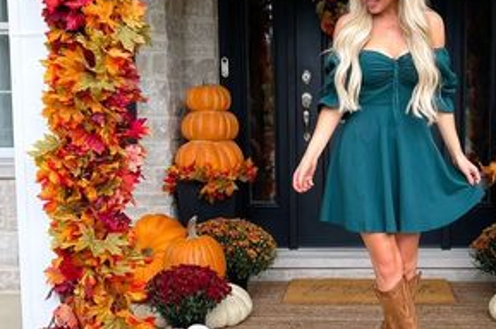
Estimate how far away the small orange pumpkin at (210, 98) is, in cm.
621.5
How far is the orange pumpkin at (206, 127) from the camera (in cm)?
616.4
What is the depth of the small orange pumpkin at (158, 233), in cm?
587.5
